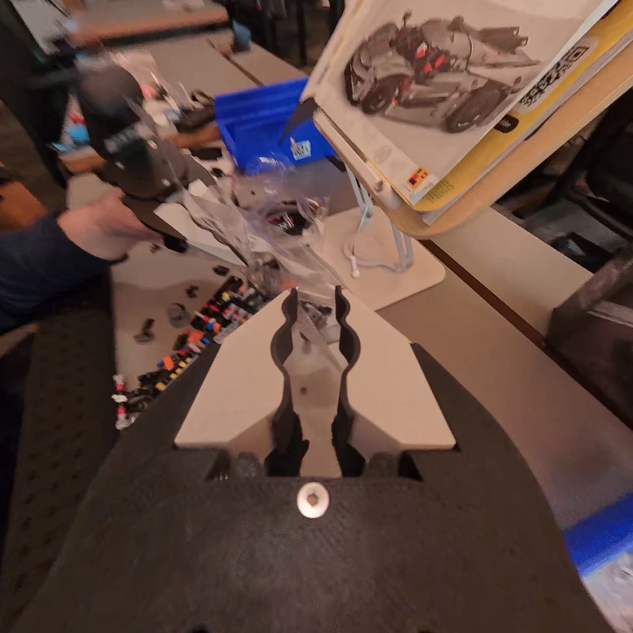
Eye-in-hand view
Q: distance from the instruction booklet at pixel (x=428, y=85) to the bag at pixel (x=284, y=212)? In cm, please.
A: 29.9 centimeters
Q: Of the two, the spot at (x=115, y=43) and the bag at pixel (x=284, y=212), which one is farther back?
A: the spot at (x=115, y=43)
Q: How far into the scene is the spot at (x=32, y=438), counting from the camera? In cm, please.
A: 29.0 centimeters
